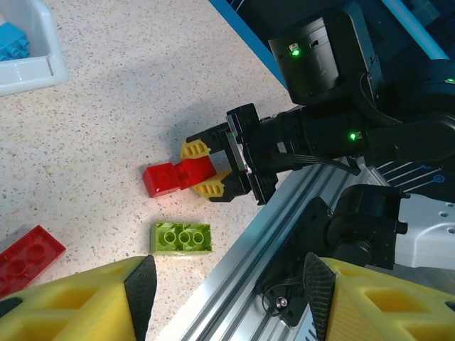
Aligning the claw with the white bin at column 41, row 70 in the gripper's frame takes 19.3 centimetres to the left and 3.7 centimetres up.
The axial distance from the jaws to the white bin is 22.0 centimetres.
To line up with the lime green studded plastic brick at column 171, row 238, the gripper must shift left.
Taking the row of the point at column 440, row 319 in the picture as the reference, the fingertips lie above it.
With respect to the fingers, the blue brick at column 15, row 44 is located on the left.
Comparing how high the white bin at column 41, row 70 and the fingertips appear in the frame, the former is higher.
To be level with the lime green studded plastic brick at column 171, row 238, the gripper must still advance 16.1 centimetres.
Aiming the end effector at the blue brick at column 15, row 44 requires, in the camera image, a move up.
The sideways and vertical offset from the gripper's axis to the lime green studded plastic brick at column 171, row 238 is 6.4 centimetres to the left and 12.6 centimetres down.
